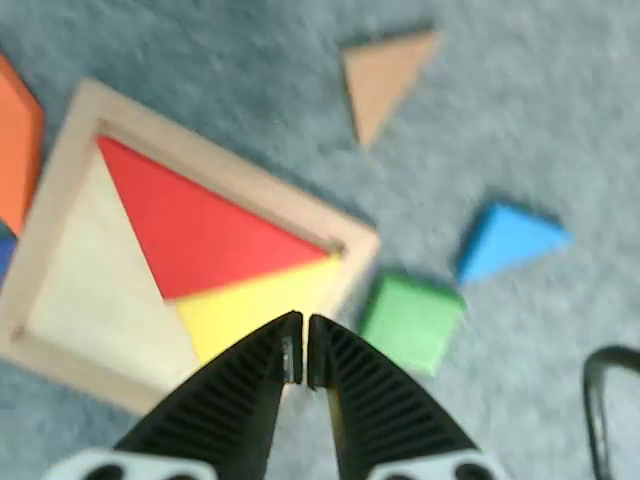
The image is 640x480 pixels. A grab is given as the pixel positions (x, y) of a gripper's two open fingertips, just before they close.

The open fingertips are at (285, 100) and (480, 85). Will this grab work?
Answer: Yes

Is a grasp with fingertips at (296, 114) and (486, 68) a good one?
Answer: Yes

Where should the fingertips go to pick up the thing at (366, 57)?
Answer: [[288, 95], [474, 87]]

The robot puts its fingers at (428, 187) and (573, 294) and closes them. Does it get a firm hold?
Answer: Yes

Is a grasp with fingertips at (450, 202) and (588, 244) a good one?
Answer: Yes

